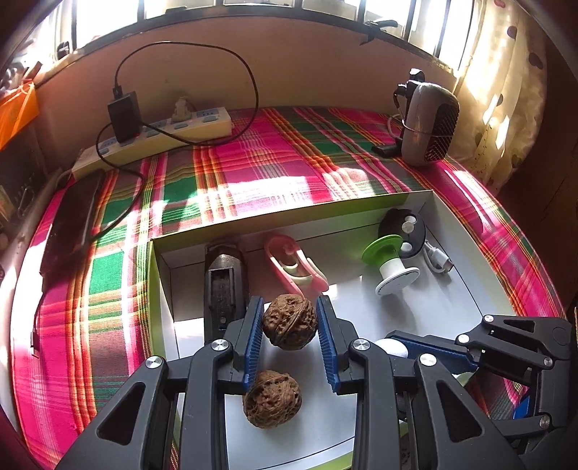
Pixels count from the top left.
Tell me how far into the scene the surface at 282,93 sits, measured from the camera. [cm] 36.6 centimeters.
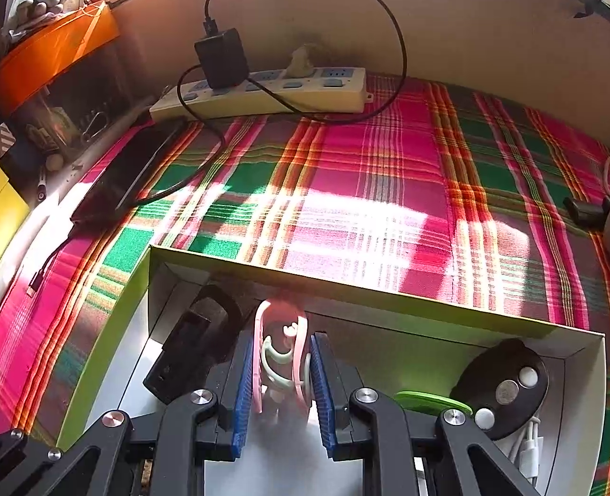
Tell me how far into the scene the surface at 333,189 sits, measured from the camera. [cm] 19.9 centimeters.
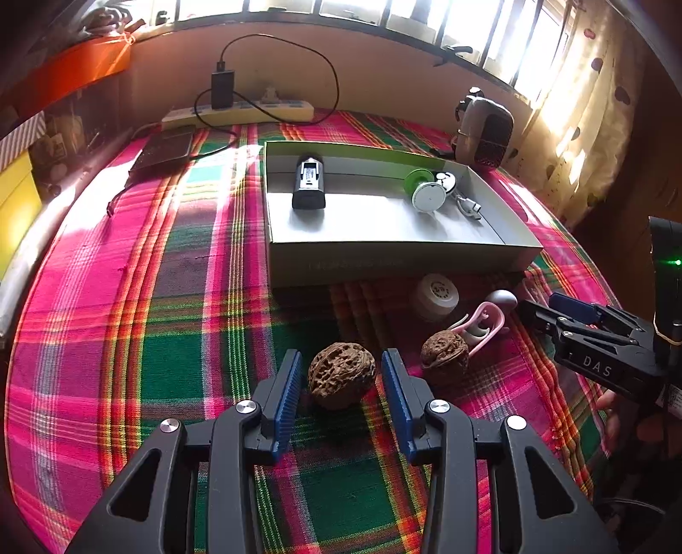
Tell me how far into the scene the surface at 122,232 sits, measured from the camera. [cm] 15.9 centimeters.
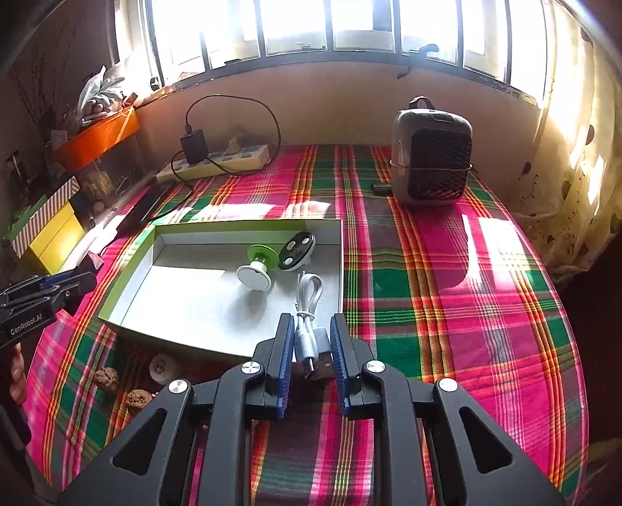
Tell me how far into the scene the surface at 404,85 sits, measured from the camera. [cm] 36.4 centimeters.
